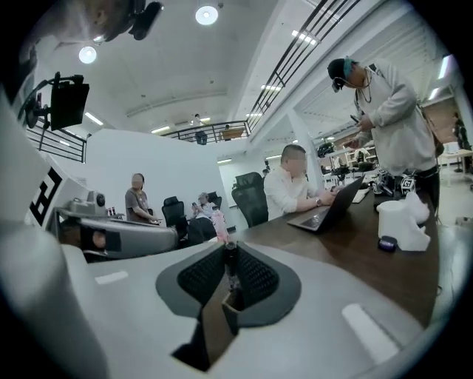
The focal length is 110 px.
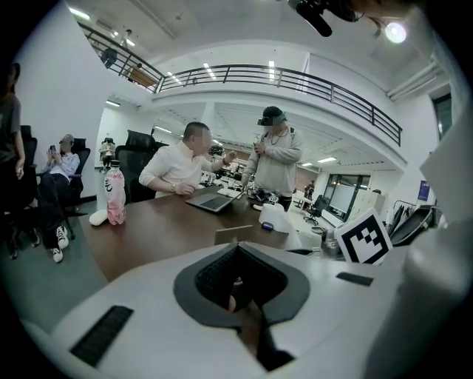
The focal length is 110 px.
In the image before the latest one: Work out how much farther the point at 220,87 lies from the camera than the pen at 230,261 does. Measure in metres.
4.10 meters
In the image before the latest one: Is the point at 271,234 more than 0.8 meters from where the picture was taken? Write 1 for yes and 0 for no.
0
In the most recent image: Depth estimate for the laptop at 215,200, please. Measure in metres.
0.75 meters
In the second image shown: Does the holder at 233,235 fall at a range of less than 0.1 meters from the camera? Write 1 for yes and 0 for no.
0
